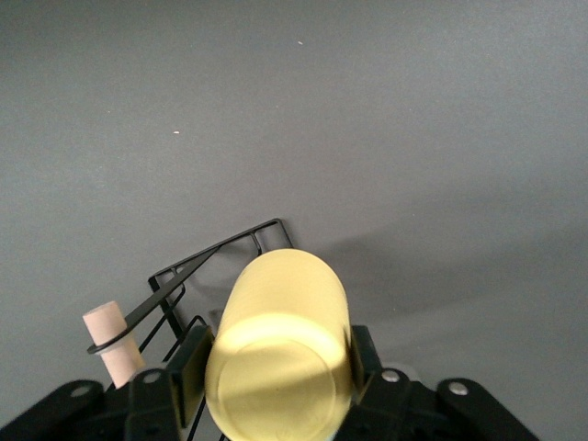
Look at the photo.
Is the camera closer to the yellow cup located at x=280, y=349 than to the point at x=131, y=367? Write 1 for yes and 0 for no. 1
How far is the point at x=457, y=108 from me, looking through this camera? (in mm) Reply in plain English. Seen from the camera, the point at x=457, y=108 lies at a depth of 303 millimetres.
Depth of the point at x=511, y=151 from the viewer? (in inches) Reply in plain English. In this image, the depth of the point at x=511, y=151 is roughly 12.1 inches.
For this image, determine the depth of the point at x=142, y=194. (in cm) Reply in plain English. The distance from the camera to the point at x=142, y=194 is 32.1 centimetres.
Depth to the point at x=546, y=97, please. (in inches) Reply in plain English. The camera is separated from the point at x=546, y=97 by 11.8 inches.
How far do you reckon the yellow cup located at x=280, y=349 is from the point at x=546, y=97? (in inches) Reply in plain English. The actual distance between the yellow cup located at x=280, y=349 and the point at x=546, y=97 is close to 12.5 inches.
